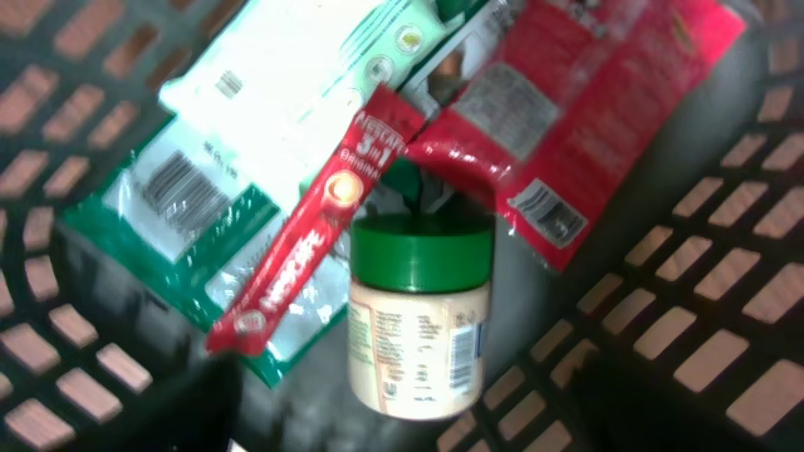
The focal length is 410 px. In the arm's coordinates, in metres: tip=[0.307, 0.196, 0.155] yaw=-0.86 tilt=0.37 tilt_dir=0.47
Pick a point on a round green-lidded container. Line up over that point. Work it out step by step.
Round green-lidded container: at (422, 255)
Spot straight below the gripper: (386, 291)
Error right in the picture ≈ 0.014 m
Error up in the picture ≈ 0.015 m
Picture right, in the arm's axes = (cos(yaw), sin(yaw)) = (cos(-0.86), sin(-0.86)) = (0.652, -0.758)
Picture up, in the arm's axes = (-sin(yaw), cos(yaw)) = (0.758, 0.652)
Move = error right * picture right + error up * picture up = 0.014 * (0.652, -0.758) + 0.015 * (0.758, 0.652) = (0.020, -0.001) m
Goal = tip + move = (0.307, 0.196) + (0.020, -0.001) = (0.327, 0.195) m
Distance to move = sqrt(0.020^2 + (-0.001)^2) = 0.02002 m
Already lined up (within 0.02 m)? 0.02002 >= 0.02, so no
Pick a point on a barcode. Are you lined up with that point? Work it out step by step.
Barcode: at (550, 215)
Spot straight below the gripper: (386, 291)
Error right in the picture ≈ 0.087 m
Error up in the picture ≈ 0.028 m
Picture right, in the arm's axes = (cos(yaw), sin(yaw)) = (cos(-0.86), sin(-0.86)) = (0.652, -0.758)
Picture up, in the arm's axes = (-sin(yaw), cos(yaw)) = (0.758, 0.652)
Move = error right * picture right + error up * picture up = 0.087 * (0.652, -0.758) + 0.028 * (0.758, 0.652) = (0.078, -0.048) m
Goal = tip + move = (0.307, 0.196) + (0.078, -0.048) = (0.385, 0.148) m
Distance to move = sqrt(0.078^2 + (-0.048)^2) = 0.092 m
Lined up (within 0.02 m)? 0.092 >= 0.02, so no
